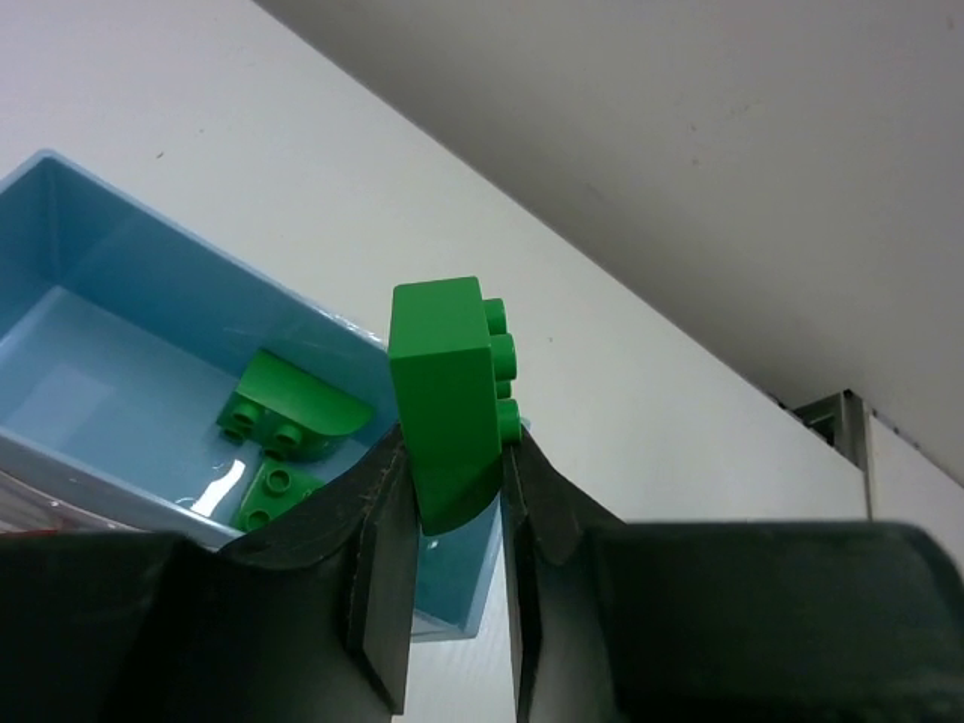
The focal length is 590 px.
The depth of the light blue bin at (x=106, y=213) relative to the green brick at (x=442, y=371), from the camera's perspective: farther.
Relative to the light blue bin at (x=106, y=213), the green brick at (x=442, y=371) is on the right in the image.
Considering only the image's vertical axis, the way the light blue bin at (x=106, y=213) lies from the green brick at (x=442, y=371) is up.
